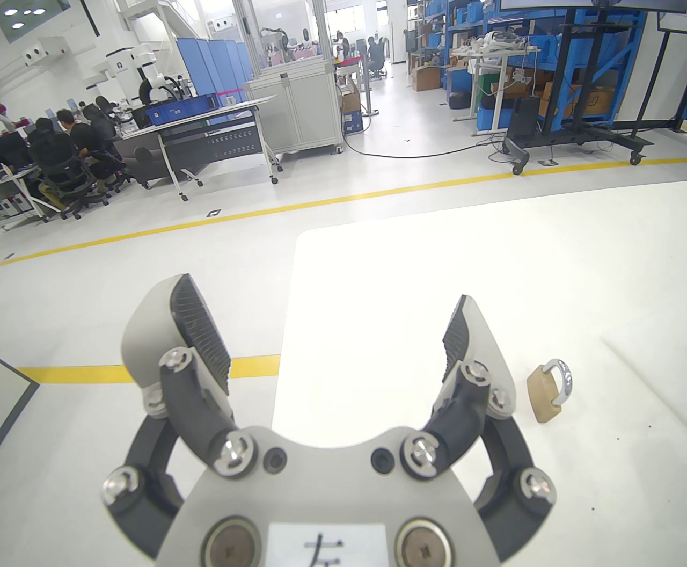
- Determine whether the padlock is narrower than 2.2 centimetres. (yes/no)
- no
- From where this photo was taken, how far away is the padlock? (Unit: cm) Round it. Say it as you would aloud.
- twenty-four centimetres
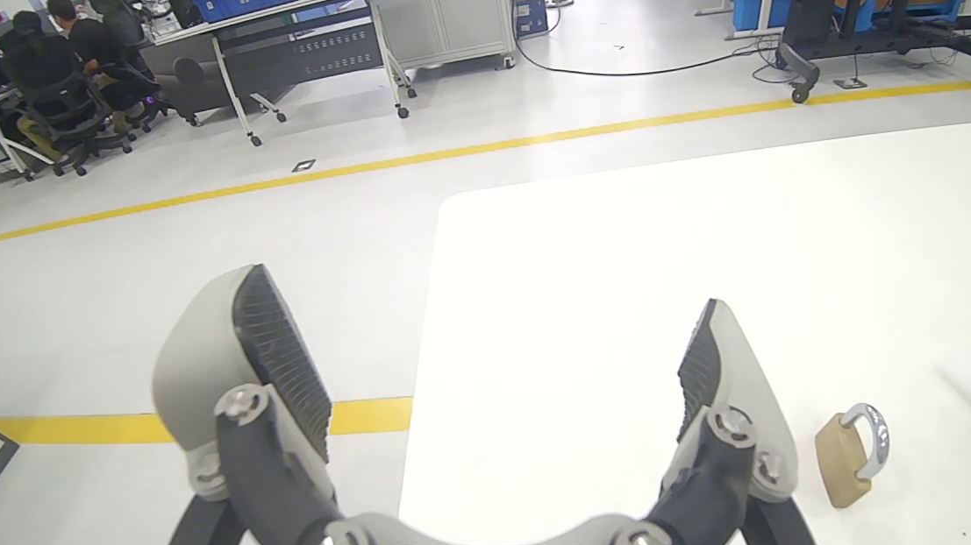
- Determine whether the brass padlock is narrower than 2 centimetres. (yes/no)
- no
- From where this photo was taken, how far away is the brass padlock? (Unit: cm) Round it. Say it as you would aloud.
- twenty-four centimetres
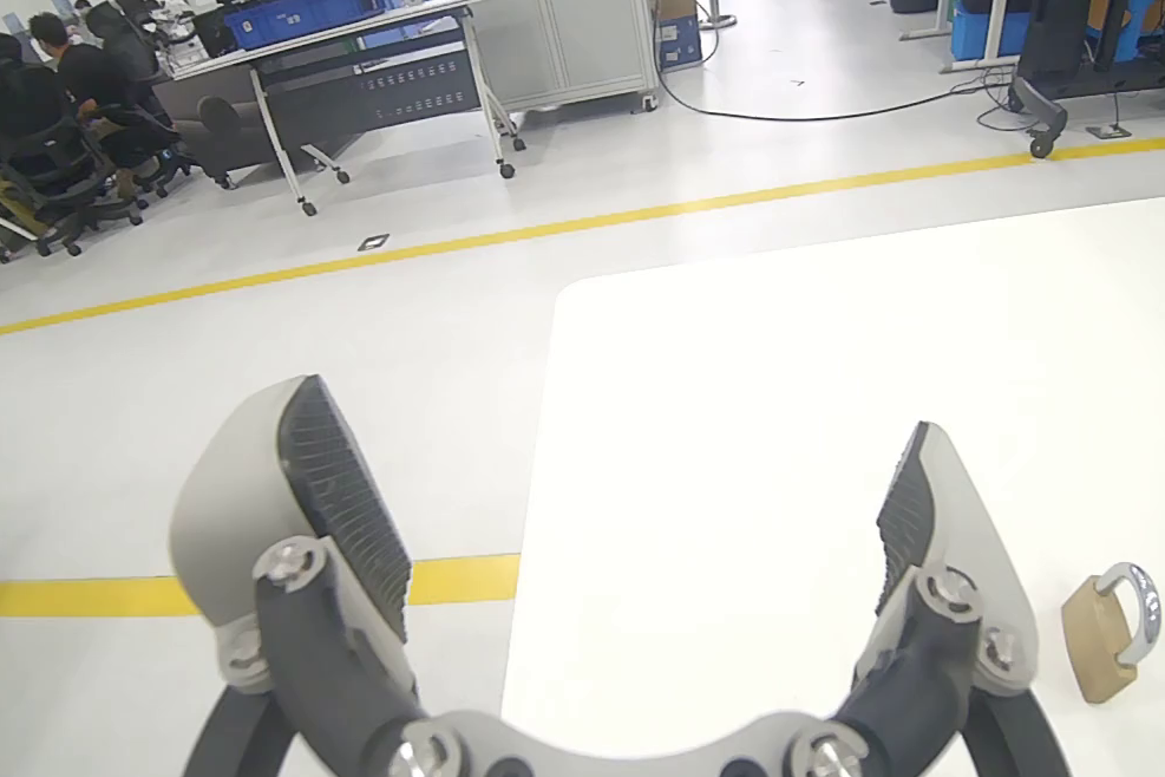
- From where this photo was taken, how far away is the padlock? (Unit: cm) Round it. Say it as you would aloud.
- twenty-four centimetres
